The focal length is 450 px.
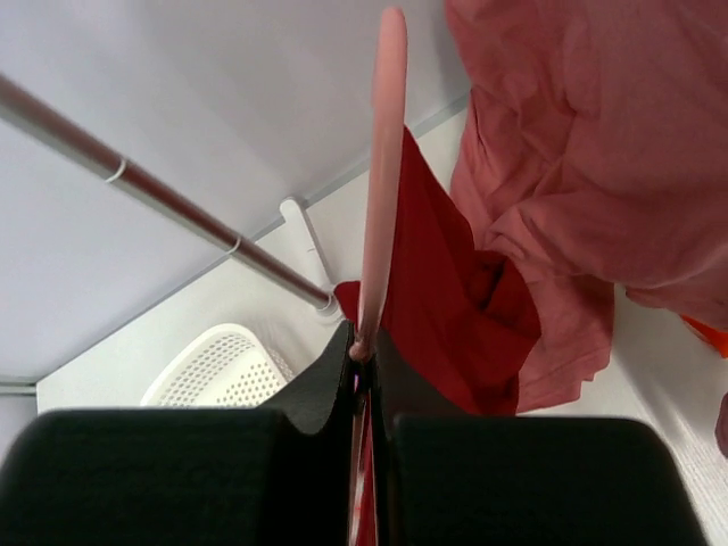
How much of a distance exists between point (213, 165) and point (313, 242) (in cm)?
17.1

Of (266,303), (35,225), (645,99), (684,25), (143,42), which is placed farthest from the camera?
(266,303)

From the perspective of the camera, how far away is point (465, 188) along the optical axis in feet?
1.83

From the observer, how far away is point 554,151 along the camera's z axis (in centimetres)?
52.3

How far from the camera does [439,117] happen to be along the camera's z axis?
0.64 metres

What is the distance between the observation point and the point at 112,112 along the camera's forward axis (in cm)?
45.3

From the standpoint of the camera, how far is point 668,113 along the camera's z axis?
0.26m

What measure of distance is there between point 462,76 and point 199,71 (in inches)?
13.65

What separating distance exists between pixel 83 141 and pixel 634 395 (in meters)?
0.53

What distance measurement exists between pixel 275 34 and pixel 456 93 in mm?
282

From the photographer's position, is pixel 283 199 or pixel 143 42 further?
pixel 283 199

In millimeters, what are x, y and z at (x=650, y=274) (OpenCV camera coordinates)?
(204, -1, 320)

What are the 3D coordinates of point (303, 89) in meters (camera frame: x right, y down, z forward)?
(-0.078, -0.222, 0.526)

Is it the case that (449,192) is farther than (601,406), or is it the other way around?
(449,192)

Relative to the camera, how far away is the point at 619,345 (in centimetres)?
47.8

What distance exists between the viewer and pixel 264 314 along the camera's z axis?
675 mm

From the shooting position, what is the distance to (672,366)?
1.489 ft

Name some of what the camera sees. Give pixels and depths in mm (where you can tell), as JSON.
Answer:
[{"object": "pink garment", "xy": [569, 171], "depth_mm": 478}, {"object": "pink hanger", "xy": [386, 171]}]
